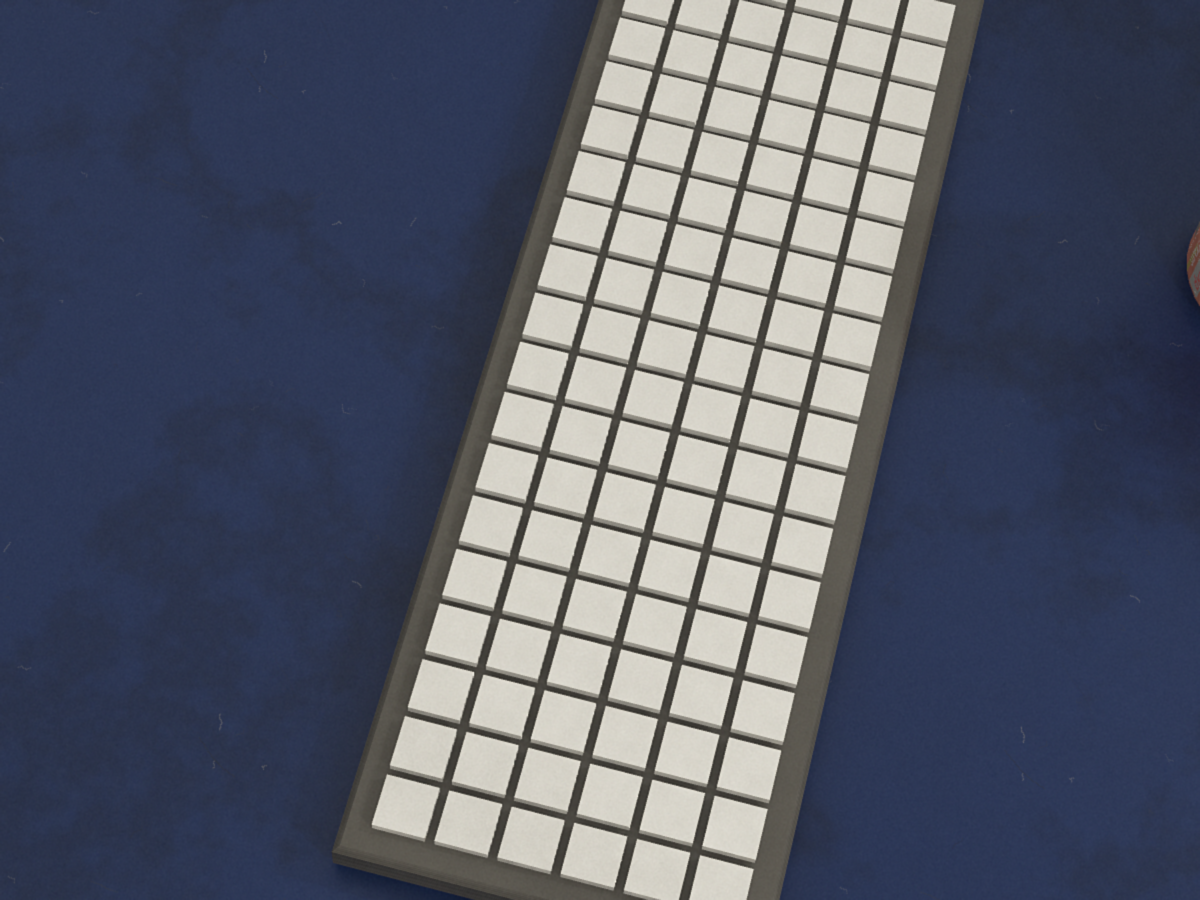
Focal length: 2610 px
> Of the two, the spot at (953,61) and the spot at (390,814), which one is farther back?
spot at (953,61)
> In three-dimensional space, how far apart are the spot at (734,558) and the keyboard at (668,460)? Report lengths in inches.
1.5
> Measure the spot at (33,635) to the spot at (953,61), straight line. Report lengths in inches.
14.4
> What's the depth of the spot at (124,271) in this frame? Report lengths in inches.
34.0
